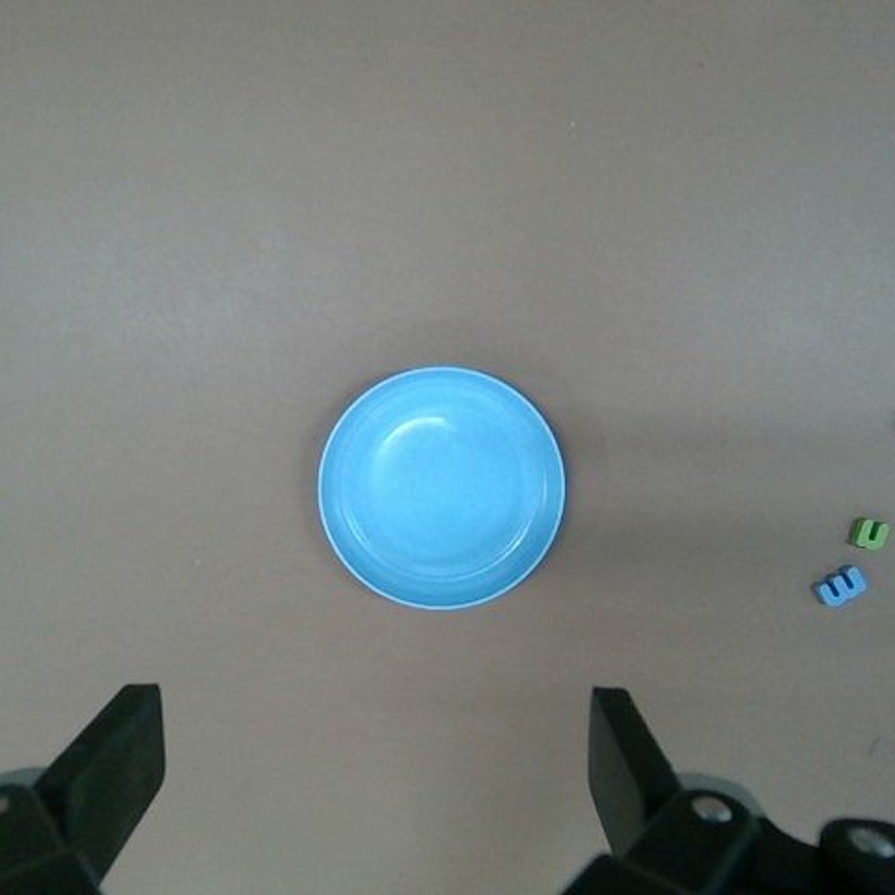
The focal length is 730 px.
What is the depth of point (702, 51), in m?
0.57
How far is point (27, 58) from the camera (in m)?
0.57
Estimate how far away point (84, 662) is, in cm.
63.2
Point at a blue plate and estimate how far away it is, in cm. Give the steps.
Pixel: (444, 485)
Opposite edges: (317, 487), (565, 487)
Apparent size = 565 - 317 = 248 px
True size ≈ 20.2 cm
Distance = focal length · true size / apparent size = 730 · 20.2 / 248 = 59.5 cm
